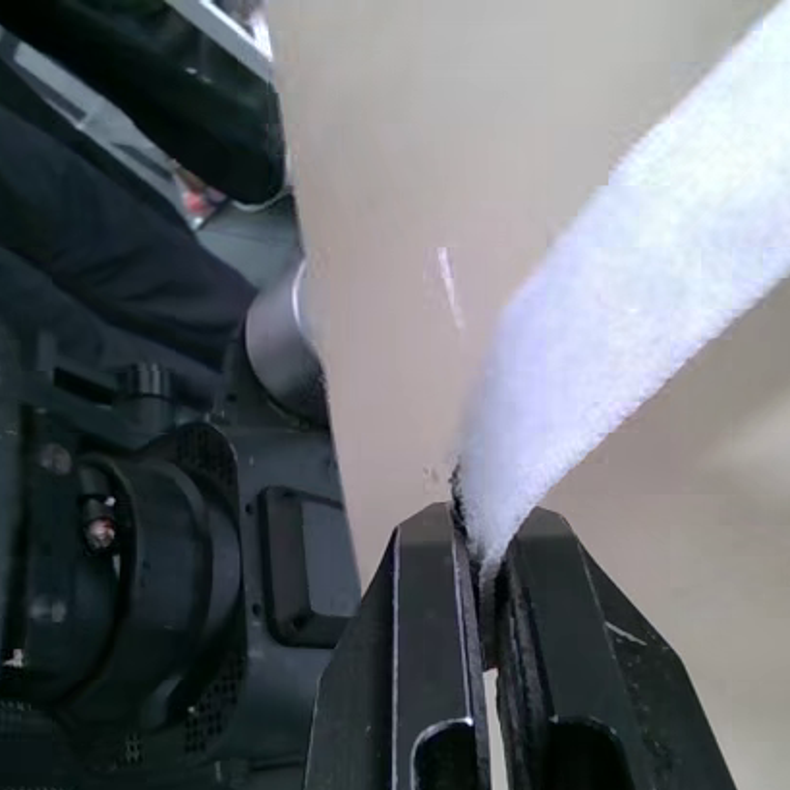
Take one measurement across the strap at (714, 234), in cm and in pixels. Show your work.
True span: about 1.9 cm
Edges: (635, 146), (767, 292)
Span in the image = sqrt((767 - 635)^2 + (292 - 146)^2) = 197 px
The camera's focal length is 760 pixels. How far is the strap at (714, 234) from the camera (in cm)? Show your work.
Distance from the camera = focal length * true span / span in the image = 760 * 1.9 / 197 = 7.3 cm
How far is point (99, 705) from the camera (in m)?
0.177
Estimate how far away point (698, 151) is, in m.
0.071
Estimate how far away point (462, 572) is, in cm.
7.7
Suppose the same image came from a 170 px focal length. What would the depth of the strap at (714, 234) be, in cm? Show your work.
Distance from the camera = focal length * true span / span in the image = 170 * 1.9 / 197 = 1.6 cm
